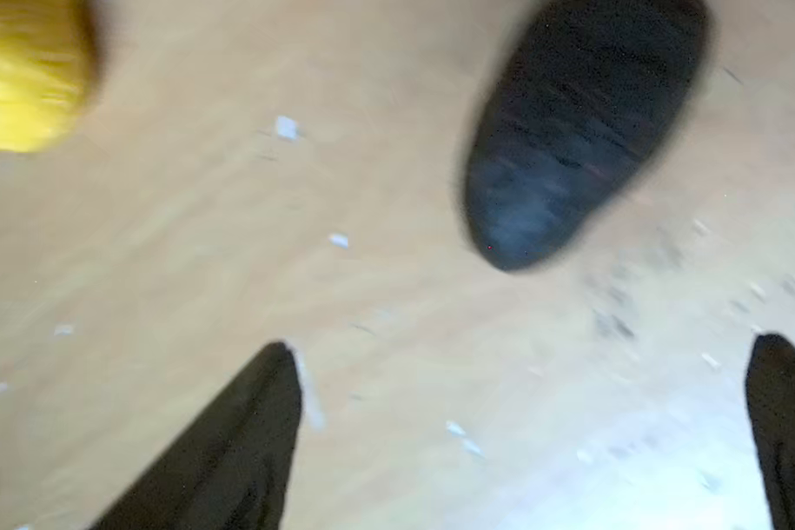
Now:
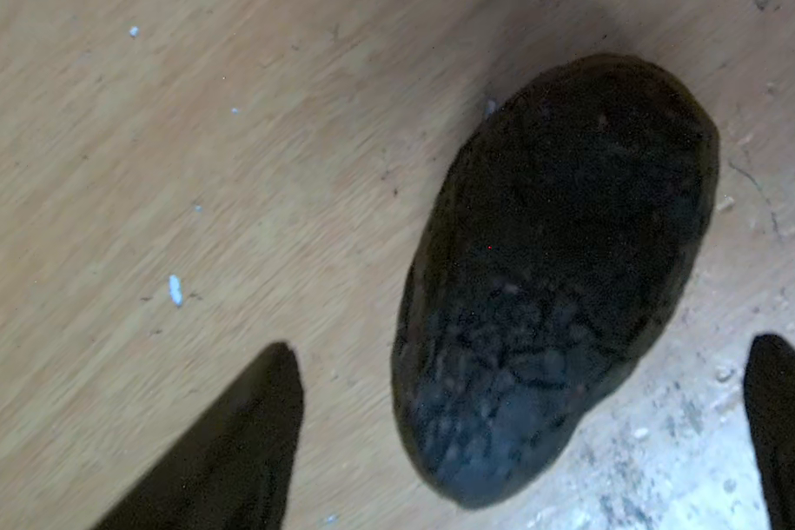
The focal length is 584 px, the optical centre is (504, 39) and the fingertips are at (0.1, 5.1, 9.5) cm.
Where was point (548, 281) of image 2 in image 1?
[581, 88]
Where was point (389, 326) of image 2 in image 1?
[448, 168]
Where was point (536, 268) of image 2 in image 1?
[573, 78]
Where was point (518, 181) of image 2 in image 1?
[567, 20]
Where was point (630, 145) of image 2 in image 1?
[650, 5]
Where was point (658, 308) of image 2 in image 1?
[659, 127]
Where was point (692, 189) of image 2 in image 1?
[694, 48]
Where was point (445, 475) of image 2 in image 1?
[492, 232]
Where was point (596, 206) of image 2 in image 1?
[621, 40]
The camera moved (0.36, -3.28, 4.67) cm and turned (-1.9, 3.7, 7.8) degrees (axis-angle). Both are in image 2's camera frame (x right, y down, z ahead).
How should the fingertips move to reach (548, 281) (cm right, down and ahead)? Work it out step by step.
Match in image 1: (581, 88)
Lens distortion: small
With the camera's turn undone = (581, 88) rotated by (1.9, -3.7, -7.8) degrees = (547, 60)
Disparity in y = 60 - 281 = -221 px
Pixels from centre = 60 - 39 = 21 px
Depth = (focal length * move down - pixels from centre * move ahead) / disparity = (584 * (-3.28) - 21 * 4.67) / (-221) = (-1915.52 - 98.07) / (-221) = -2013.59 / (-221) = 9.1 cm
Right of the camera: about 0.7 cm
Down from the camera: about 3.5 cm
From the fingertips = (right, down, depth) - fingertips = (0.7, 3.5, 9.1) - (0.1, 5.1, 9.5) = (0.6, -1.6, -0.4) cm
Between the fingers? maybe
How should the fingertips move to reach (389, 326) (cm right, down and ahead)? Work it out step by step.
Match in image 1: (448, 168)
Lens distortion: small
With the camera's turn undone = (448, 168) rotated by (1.9, -3.7, -7.8) degrees = (427, 158)
Disparity in y = 158 - 326 = -168 px
Pixels from centre = 158 - 39 = 119 px
Depth = (focal length * move down - pixels from centre * move ahead) / disparity = (584 * (-3.28) - 119 * 4.67) / (-168) = (-1915.52 - 555.73) / (-168) = -2471.25 / (-168) = 14.7 cm
Right of the camera: about -2.9 cm
Down from the camera: about 6.8 cm
From the fingertips = (right, down, depth) - fingertips = (-2.9, 6.8, 14.7) - (0.1, 5.1, 9.5) = (-3.0, 1.7, 5.2) cm
Between the fingers? no
